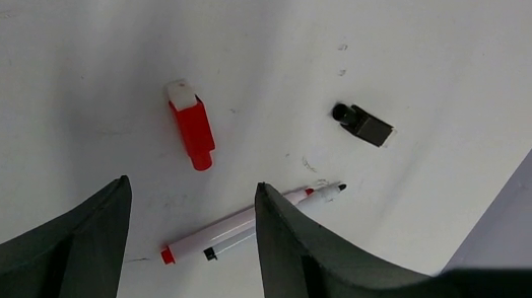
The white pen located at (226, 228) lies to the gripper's right.
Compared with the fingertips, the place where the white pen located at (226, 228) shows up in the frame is lower.
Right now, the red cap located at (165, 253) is 2.7 inches from the gripper tips.
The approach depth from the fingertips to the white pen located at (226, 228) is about 0.7 inches.
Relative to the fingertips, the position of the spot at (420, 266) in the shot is lower.
